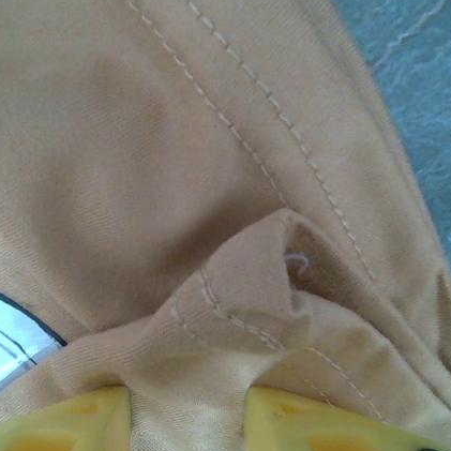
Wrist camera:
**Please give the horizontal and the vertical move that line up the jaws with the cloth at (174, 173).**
Approximately 0.3 cm to the left and 5.2 cm up.

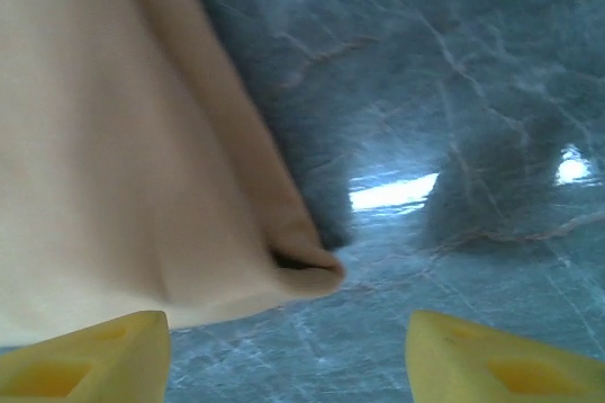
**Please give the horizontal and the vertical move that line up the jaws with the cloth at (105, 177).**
Approximately 4.4 cm to the left and 2.3 cm up.

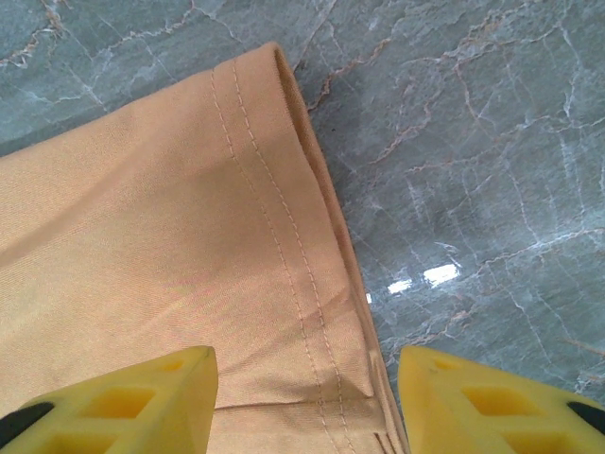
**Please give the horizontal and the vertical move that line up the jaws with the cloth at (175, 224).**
Approximately 4.1 cm to the left and 2.2 cm up.

